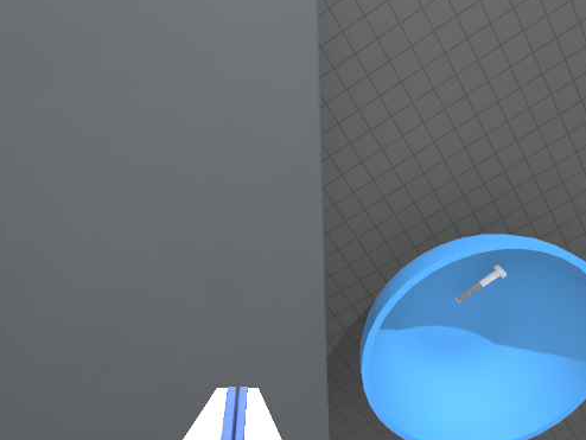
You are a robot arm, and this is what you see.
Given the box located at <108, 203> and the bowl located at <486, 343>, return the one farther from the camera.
The bowl
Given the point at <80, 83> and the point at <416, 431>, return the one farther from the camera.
The point at <416, 431>
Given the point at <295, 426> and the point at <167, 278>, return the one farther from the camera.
The point at <295, 426>
